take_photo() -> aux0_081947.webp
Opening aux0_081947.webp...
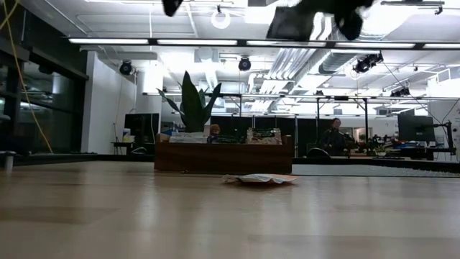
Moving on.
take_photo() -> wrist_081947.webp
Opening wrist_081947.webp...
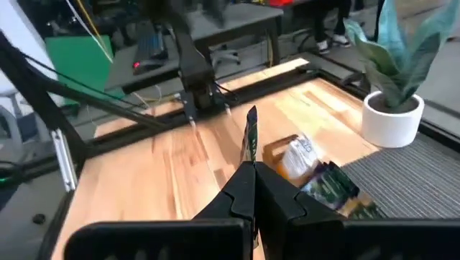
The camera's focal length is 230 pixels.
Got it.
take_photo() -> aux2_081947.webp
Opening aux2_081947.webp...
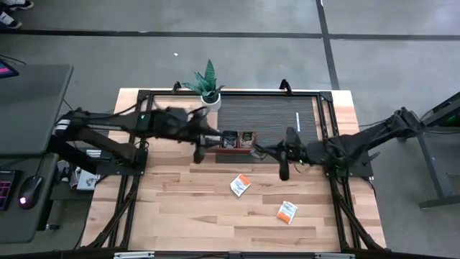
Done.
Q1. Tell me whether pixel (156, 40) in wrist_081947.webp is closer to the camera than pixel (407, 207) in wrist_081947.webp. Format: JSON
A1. {"estimate": false}

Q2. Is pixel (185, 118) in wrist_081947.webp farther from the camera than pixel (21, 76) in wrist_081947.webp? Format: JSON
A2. {"estimate": true}

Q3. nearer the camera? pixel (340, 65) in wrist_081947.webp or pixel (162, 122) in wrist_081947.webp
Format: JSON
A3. {"estimate": "pixel (162, 122) in wrist_081947.webp"}

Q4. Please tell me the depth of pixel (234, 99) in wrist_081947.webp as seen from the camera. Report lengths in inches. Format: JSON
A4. {"estimate_in": 27.6}

